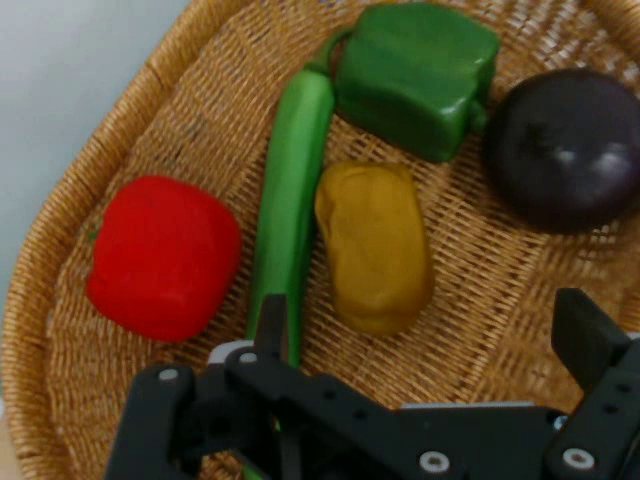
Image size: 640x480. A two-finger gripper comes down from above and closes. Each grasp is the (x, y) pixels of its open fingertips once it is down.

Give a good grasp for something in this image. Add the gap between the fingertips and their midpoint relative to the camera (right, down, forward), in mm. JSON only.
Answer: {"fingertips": [[304, 262], [441, 238]], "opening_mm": 72, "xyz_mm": [27, 6, 315]}

